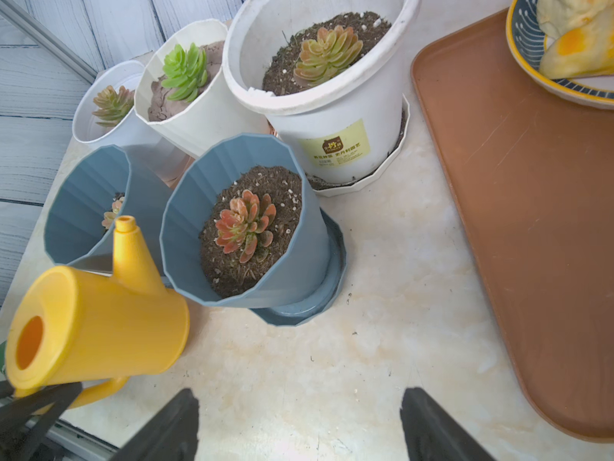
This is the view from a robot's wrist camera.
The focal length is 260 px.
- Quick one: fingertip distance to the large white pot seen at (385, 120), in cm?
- 22.9 cm
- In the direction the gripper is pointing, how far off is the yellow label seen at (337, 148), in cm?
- 19.4 cm
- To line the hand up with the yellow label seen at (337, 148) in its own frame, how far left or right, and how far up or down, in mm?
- 31 mm right and 56 mm up
